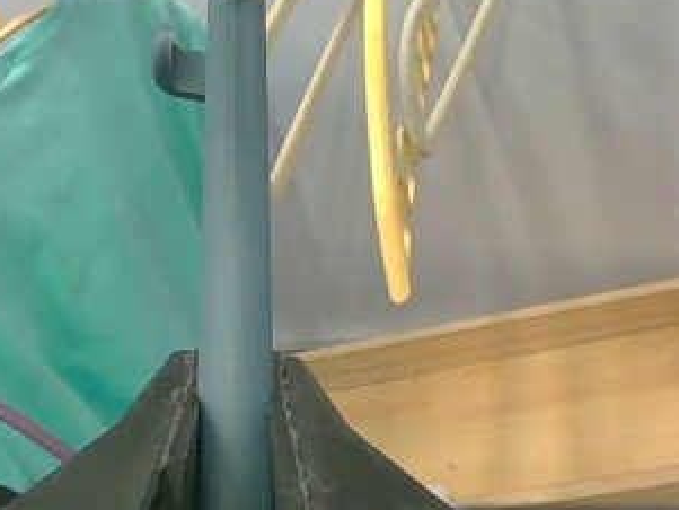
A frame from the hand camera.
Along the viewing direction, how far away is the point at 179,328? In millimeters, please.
728 mm.
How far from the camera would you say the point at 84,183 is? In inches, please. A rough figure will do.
24 in.
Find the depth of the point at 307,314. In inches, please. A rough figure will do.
40 in.
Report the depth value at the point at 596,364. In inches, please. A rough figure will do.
34 in.
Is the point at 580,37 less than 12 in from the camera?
No.
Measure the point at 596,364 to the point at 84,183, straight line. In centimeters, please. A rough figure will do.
52 cm.
